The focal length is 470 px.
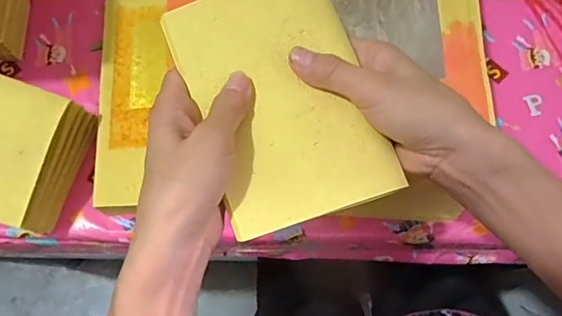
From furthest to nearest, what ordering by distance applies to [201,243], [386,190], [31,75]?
1. [31,75]
2. [386,190]
3. [201,243]

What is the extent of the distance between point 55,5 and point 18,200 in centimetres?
23.6

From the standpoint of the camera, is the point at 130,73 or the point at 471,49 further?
the point at 130,73

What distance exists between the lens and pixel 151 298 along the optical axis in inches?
9.58

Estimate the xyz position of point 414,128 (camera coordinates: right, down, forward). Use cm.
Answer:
(7.8, -1.7, 27.7)

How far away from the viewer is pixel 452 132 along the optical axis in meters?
0.268

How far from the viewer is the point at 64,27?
492 mm

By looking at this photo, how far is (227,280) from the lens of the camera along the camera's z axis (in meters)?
1.190

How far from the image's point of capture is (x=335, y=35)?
31.3 centimetres

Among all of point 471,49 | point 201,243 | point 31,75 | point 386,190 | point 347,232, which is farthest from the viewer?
point 31,75

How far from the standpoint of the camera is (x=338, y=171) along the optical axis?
28.1 cm

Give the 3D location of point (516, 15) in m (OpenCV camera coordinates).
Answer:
(0.246, -0.149, 0.502)

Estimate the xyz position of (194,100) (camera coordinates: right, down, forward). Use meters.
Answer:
(-0.056, -0.037, 0.300)

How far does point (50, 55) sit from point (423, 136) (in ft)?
1.296

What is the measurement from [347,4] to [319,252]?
241 millimetres

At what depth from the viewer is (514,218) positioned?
0.292m

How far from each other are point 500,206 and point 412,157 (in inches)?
2.40

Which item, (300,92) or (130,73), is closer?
(300,92)

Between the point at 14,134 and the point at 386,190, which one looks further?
the point at 14,134

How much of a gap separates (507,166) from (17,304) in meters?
1.189

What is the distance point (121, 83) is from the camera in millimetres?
441

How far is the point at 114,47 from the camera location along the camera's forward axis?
1.492 feet

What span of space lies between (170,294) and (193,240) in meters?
0.032
